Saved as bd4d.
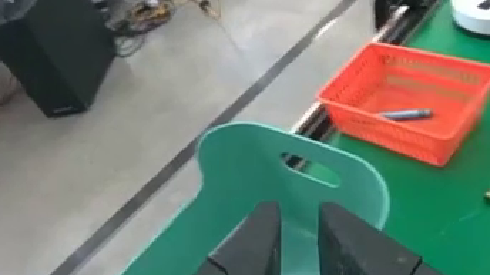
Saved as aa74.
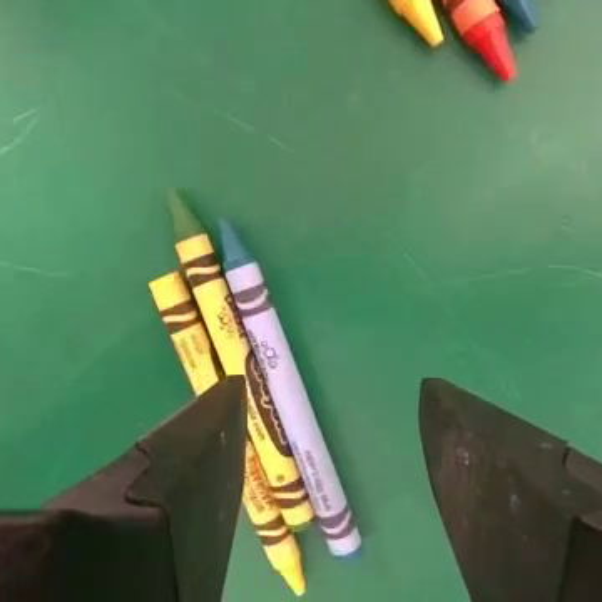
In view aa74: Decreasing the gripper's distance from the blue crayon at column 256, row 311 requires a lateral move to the left.
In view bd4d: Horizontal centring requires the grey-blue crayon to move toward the left.
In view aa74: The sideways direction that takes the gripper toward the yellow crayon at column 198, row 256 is left.
